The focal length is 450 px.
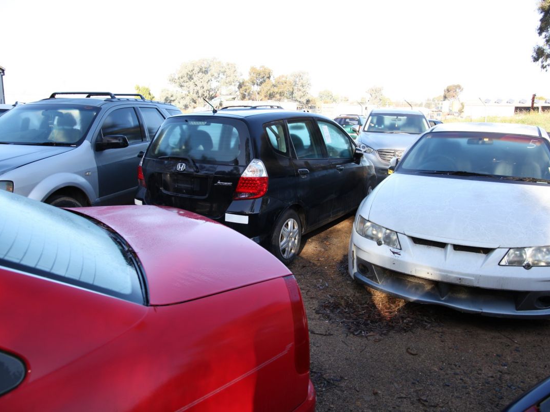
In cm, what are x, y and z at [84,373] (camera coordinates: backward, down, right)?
(-119, 44, -51)

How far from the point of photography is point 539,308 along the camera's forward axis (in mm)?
3495

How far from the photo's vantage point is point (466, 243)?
3.57 meters

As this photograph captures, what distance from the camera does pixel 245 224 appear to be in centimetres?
448

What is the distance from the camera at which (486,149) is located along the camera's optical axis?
5079mm

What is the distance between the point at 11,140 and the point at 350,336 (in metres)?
4.84

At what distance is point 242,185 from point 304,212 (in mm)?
1076

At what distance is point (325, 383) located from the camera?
304cm

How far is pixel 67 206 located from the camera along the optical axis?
17.3 feet

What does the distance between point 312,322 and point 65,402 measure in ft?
9.46

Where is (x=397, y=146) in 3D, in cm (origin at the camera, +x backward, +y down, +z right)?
(-1021, -135, 277)

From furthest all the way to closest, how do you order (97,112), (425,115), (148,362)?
(425,115), (97,112), (148,362)

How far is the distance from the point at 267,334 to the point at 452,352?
7.36 ft

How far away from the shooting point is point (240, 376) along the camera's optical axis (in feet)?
5.14

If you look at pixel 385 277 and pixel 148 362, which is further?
pixel 385 277

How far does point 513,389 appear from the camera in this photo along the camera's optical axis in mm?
2950

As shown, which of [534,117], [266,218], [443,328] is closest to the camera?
[443,328]

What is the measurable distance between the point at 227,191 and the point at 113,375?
3374 mm

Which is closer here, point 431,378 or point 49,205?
point 49,205

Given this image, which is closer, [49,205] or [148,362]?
[148,362]

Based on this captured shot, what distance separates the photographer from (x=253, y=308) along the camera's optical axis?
171 centimetres

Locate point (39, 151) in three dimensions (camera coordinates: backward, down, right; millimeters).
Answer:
(-5245, -633, -2743)

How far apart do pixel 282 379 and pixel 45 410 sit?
3.01ft
